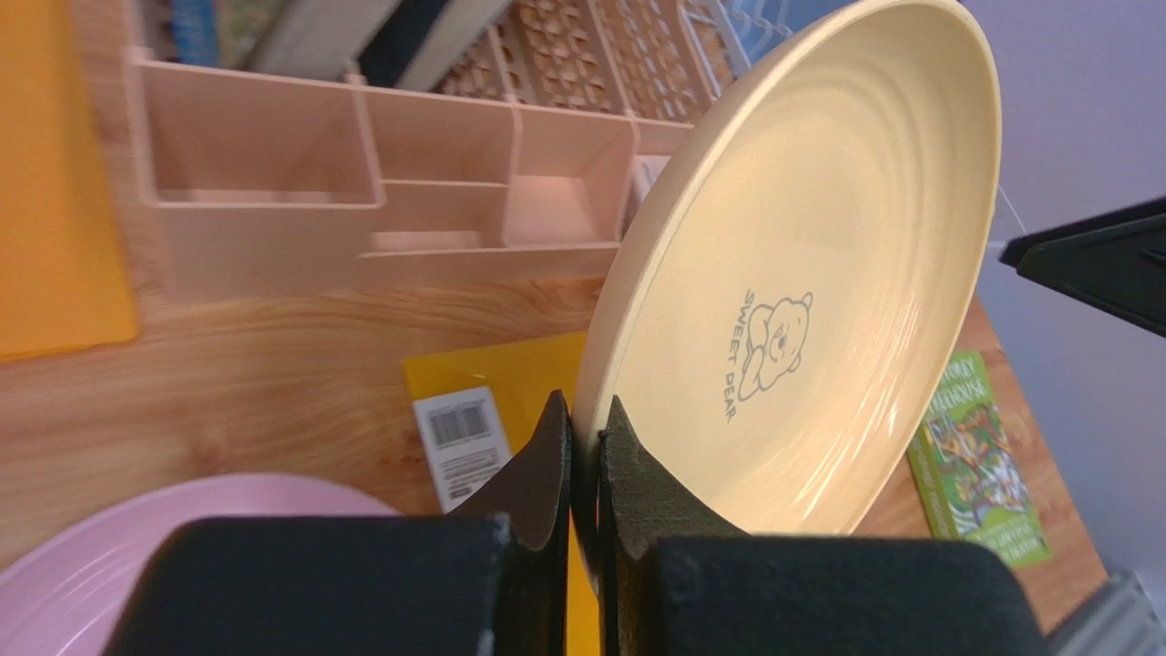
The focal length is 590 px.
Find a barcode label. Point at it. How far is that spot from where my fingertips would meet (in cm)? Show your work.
Where the fingertips would meet: pixel (588, 409), depth: about 14.9 cm
Barcode label: pixel (459, 425), depth: about 30.7 cm
Ahead = object depth - fingertip depth = 30.7 - 14.9 = 15.8 cm
Right of the fingertips: about -6.7 cm
Down from the fingertips: about 2.9 cm
Distance = sqrt(ahead^2 + right^2 + down^2) = sqrt(15.8^2 + (-6.7)^2 + 2.9^2) = 17.4 cm
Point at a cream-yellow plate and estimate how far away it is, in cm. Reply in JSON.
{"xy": [787, 294], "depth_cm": 18.0}
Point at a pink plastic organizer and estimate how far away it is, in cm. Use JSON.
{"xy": [325, 185], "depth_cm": 32.0}
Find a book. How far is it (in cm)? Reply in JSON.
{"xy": [977, 502], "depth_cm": 50.6}
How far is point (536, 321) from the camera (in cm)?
37.7
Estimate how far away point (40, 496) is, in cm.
23.1
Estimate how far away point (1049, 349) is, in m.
0.683
